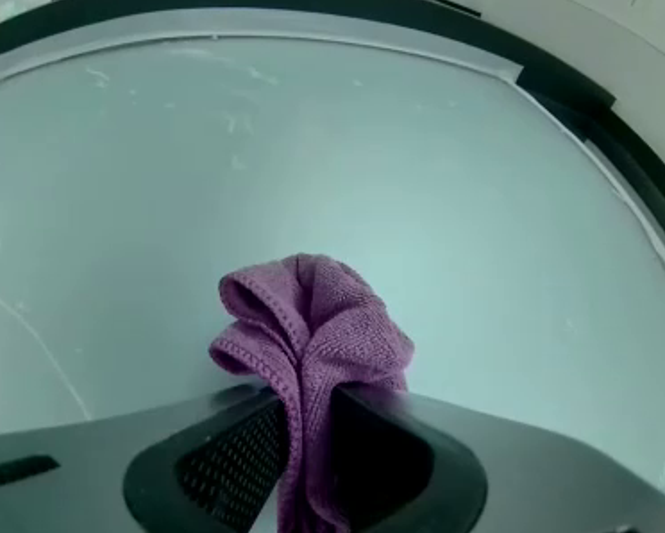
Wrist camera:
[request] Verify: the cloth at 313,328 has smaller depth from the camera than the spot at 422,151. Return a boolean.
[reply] true
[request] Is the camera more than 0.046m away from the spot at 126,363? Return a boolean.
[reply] true
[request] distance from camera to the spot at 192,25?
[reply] about 33.8cm
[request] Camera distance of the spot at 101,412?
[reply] about 9.4cm
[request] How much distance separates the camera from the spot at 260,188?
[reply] about 18.3cm
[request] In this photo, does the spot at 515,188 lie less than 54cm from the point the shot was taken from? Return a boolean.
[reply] true
